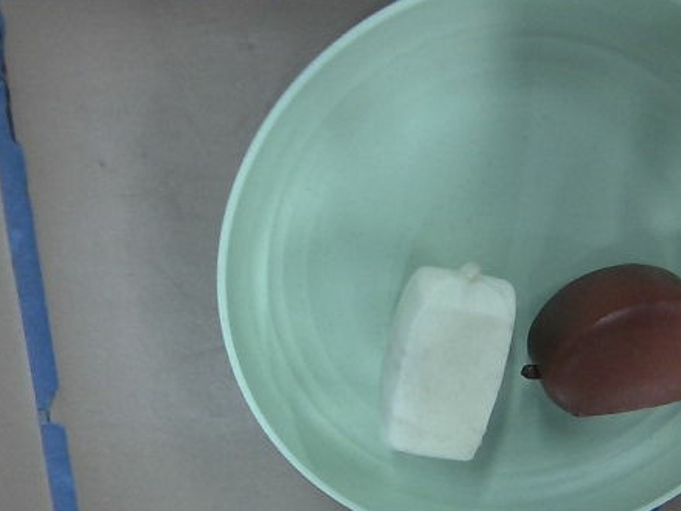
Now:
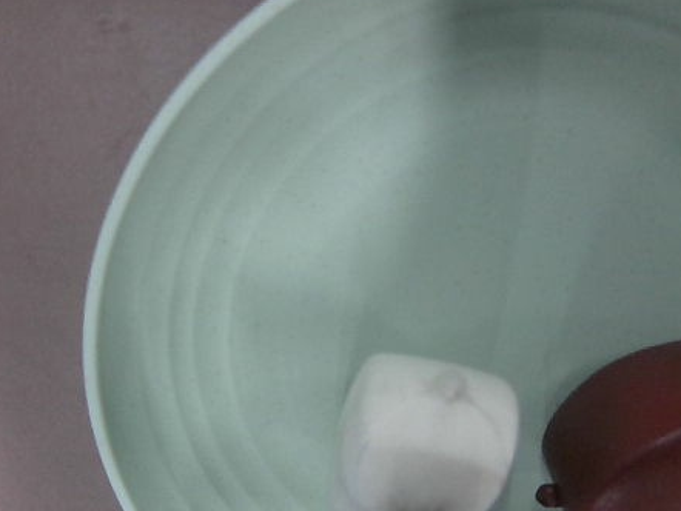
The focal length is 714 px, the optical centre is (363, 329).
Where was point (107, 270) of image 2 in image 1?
[239, 198]
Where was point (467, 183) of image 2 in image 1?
[476, 152]
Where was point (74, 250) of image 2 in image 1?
[205, 196]
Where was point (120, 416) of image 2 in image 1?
[237, 305]
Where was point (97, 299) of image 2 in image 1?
[232, 218]
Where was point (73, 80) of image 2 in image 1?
[215, 79]
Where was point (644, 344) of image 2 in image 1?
[601, 271]
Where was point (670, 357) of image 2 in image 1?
[617, 276]
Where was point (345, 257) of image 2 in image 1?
[391, 203]
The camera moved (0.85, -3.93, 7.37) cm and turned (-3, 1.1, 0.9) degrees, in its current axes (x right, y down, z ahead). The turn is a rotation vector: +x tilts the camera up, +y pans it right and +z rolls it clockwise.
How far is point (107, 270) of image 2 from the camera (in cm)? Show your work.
In image 1: (239, 198)
Lens distortion: small
Corrected for the turn = (239, 198) rotated by (3, -1.1, -0.9) degrees = (221, 161)
Parallax in x = 221 - 107 = 114 px
Pixels from centre = 221 - 363 = -142 px
Depth = (focal length * move right - pixels from centre * move ahead) / parallax = (714 * 0.85 - (-142) * 7.37) / 114 = (606.9 - (-1046.54)) / 114 = 1653.44 / 114 = 14.5 cm
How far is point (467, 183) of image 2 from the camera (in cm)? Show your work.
In image 1: (476, 152)
Lens distortion: small
Corrected for the turn = (476, 152) rotated by (3, -1.1, -0.9) degrees = (460, 111)
Parallax in y = 111 - 183 = -72 px
Pixels from centre = 111 - 329 = -218 px
Depth = (focal length * move down - pixels from centre * move ahead) / parallax = (714 * (-3.93) - (-218) * 7.37) / (-72) = (-2806.02 - (-1606.66)) / (-72) = -1199.36 / (-72) = 16.7 cm
